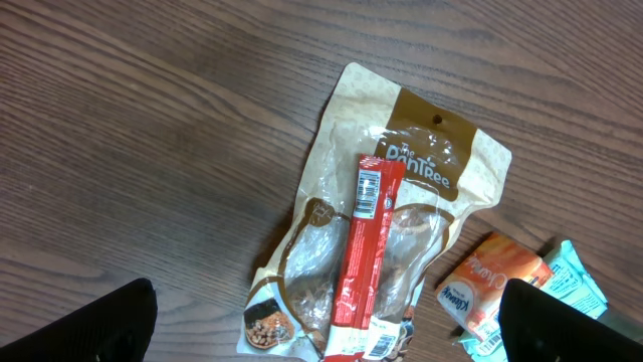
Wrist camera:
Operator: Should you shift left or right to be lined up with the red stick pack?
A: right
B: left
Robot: A: right
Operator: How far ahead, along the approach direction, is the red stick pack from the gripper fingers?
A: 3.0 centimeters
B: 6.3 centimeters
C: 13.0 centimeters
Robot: C: 13.0 centimeters
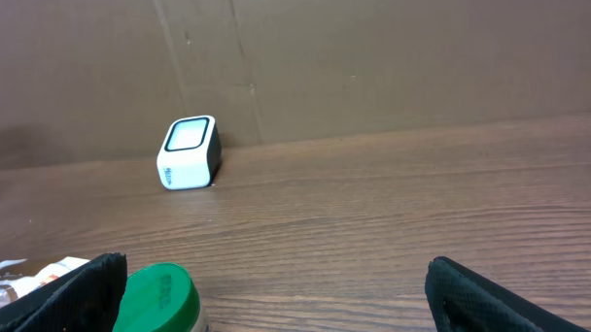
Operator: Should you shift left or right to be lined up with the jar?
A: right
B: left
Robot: B: left
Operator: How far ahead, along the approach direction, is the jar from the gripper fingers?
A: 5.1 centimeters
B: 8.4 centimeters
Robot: B: 8.4 centimeters
